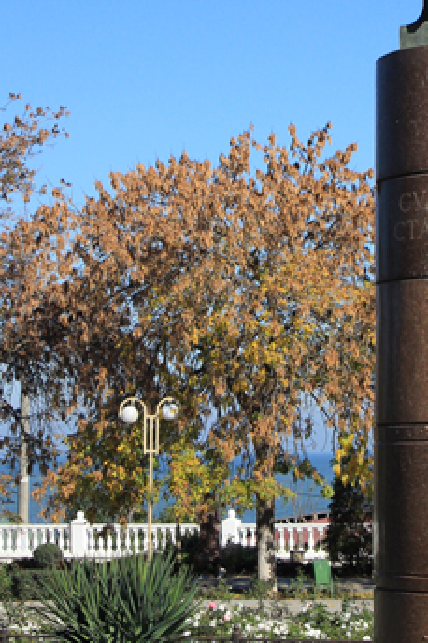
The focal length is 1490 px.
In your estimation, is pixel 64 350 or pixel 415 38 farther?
pixel 64 350

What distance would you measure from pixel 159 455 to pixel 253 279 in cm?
384

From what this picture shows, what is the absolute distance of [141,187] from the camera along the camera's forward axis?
102 feet

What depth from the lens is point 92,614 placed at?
524 inches

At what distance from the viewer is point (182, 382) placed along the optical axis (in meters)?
29.6

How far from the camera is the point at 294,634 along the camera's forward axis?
15490mm

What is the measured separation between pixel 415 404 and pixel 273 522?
73.8 feet

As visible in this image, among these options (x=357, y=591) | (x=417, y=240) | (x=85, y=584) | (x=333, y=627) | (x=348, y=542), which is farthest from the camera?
(x=348, y=542)

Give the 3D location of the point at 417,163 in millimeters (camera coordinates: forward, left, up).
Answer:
(7526, -1034, 800)

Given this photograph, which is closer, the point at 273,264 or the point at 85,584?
the point at 85,584

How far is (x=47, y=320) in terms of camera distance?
30.1m

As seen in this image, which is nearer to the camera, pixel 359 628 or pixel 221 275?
pixel 359 628

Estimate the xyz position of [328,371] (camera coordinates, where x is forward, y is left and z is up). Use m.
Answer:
(28.42, -2.16, -0.93)

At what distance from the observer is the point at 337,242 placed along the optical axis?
29.8m

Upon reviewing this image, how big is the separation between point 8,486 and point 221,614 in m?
12.5

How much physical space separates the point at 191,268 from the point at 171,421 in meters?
3.03

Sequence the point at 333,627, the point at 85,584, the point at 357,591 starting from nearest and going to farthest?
the point at 85,584, the point at 333,627, the point at 357,591

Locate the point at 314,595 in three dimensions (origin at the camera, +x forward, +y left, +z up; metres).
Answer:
(25.86, -1.72, -4.63)

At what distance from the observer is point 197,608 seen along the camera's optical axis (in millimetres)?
14738

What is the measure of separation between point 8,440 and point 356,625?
1432 centimetres

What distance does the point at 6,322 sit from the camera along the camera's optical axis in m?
29.5

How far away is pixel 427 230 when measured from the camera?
7426mm

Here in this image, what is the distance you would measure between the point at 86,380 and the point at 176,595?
16.6m
